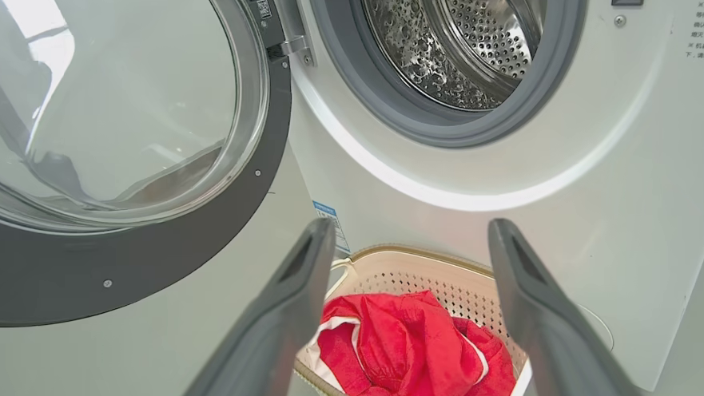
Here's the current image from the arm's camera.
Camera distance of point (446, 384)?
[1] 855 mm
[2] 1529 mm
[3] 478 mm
[3] 478 mm
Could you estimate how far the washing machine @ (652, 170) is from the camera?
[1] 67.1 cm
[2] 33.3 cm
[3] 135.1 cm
[2] 33.3 cm
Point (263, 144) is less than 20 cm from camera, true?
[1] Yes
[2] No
[2] No
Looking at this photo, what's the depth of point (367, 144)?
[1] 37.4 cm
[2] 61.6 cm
[2] 61.6 cm
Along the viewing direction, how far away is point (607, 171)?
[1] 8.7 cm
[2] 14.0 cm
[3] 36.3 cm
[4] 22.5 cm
[3] 36.3 cm
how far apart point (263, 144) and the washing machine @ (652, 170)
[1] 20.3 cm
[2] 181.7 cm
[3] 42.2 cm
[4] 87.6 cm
[3] 42.2 cm
